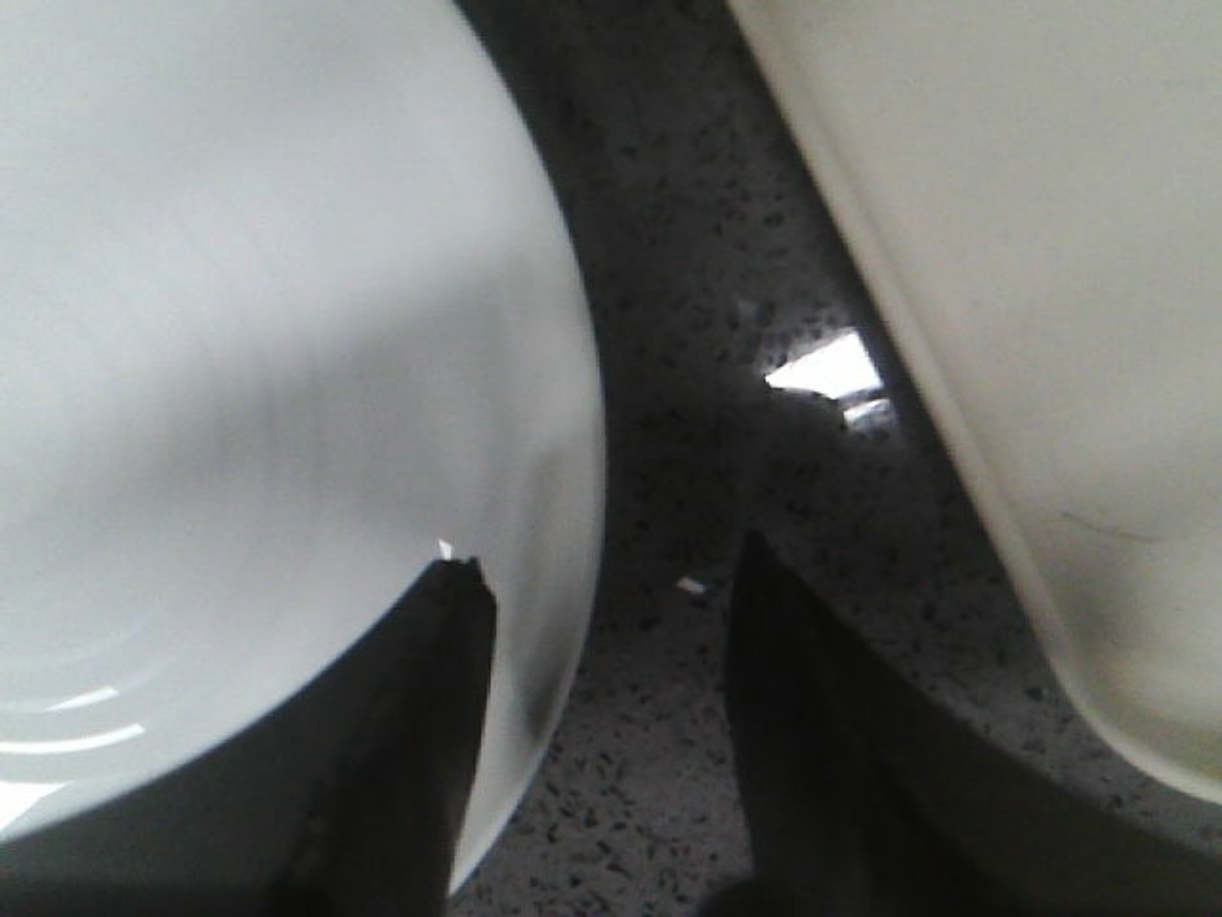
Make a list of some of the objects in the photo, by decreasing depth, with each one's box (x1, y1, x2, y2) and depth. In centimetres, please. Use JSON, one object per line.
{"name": "white plate", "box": [0, 0, 603, 875], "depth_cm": 13.0}
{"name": "white plate", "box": [733, 0, 1222, 802], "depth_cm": 12.1}

